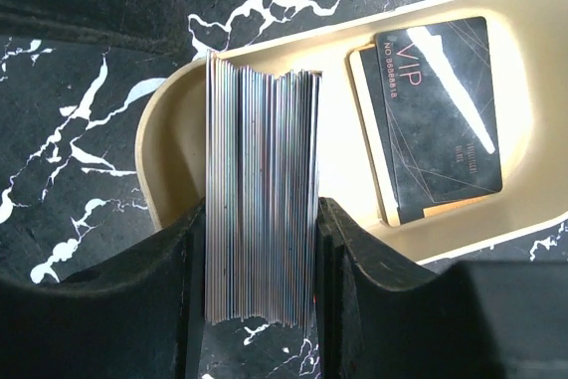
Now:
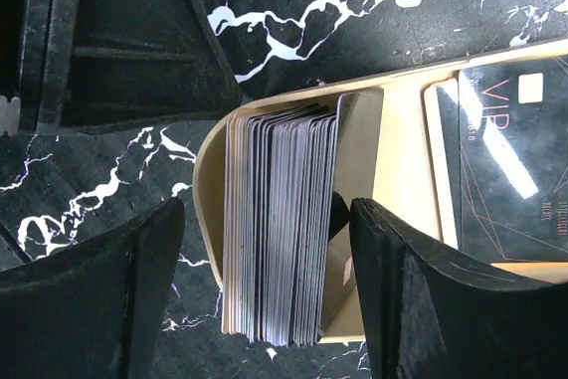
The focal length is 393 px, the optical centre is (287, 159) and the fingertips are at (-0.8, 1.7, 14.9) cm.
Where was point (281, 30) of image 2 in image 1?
[206, 33]
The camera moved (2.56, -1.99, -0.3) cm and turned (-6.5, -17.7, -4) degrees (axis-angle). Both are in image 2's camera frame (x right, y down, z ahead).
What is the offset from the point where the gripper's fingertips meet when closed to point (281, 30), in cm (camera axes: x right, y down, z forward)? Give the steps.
In image 1: (206, 33)
Lens distortion: small
Without the rotation = (206, 33) rotated by (6.5, 17.7, 4) degrees = (339, -18)
Disparity in x = 339 − 281 = 58 px
Pixels from centre = 339 − 287 = 52 px
Depth = (focal length × move right − pixels from centre × move ahead) / disparity = (393 × 2.56 − 52 × (-0.3)) / 58 = (1006.08 − (-15.6)) / 58 = 1021.68 / 58 = 17.6 cm
Right of the camera = (x − centre x) × depth / focal length = (281 − 287) × 17.6 / 393 = -0.3 cm
Down from the camera = (y − centre y) × depth / focal length = (30 − 159) × 17.6 / 393 = -5.8 cm
Offset = (right, down, depth) − fingertips = (-0.3, -5.8, 17.6) − (-0.8, 1.7, 14.9) = (0.5, -7.5, 2.7) cm
Is that point where the fingertips would close? no
